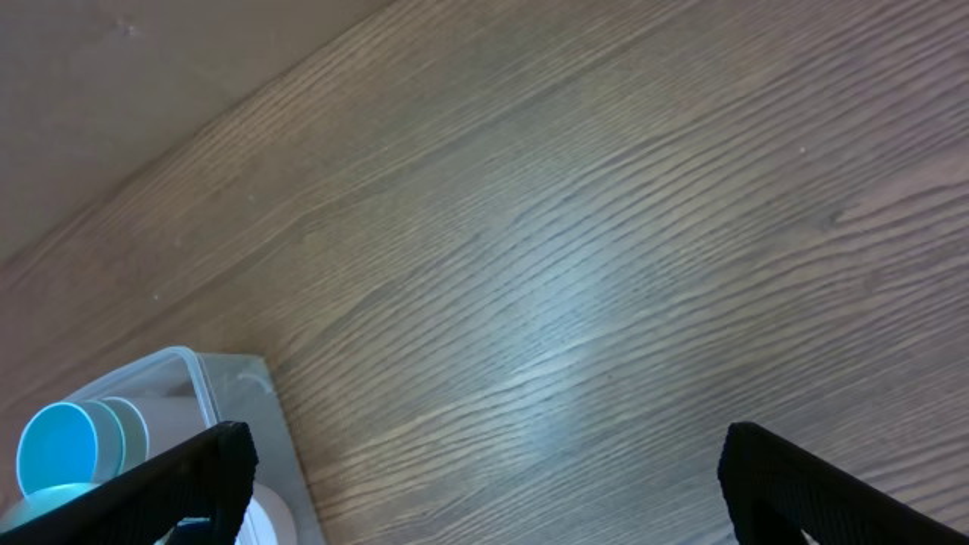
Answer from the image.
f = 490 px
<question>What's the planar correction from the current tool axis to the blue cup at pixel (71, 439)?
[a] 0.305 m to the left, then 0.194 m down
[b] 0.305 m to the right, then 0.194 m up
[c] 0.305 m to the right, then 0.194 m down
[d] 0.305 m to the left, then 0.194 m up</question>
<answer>a</answer>
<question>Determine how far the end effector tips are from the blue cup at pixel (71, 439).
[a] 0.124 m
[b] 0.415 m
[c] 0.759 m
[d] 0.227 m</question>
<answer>b</answer>
